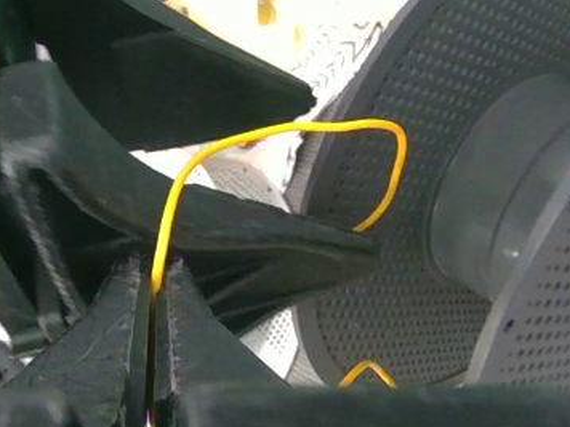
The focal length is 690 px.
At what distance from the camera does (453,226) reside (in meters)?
0.239

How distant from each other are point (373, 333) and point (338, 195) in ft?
0.218

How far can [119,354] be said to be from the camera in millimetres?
88

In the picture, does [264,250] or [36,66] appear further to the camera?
[264,250]

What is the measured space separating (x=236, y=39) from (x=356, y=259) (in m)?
0.341

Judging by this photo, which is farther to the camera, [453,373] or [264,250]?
[453,373]

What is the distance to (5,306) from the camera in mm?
156

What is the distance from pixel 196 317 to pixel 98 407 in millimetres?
36

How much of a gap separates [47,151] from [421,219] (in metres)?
0.160

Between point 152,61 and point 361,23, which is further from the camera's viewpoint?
point 361,23

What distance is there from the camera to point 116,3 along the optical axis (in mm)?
183

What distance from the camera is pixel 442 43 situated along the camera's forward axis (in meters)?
0.207

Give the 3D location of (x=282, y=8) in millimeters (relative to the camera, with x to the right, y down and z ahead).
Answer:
(-3, -142, 481)

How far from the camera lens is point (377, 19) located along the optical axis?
17.33 inches

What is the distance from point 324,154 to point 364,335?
0.266ft

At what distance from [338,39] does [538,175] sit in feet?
0.858

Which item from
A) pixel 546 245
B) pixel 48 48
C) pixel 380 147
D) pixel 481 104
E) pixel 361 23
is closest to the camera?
pixel 546 245

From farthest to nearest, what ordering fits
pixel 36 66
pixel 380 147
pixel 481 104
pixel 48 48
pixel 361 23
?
pixel 361 23
pixel 481 104
pixel 380 147
pixel 48 48
pixel 36 66

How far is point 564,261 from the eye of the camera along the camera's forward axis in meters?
0.166

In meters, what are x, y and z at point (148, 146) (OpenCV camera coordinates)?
(-0.046, -0.022, 0.226)

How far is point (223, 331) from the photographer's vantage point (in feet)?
0.326

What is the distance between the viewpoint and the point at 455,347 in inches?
11.34

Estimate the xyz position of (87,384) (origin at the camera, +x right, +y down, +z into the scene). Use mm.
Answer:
(-22, 19, 77)
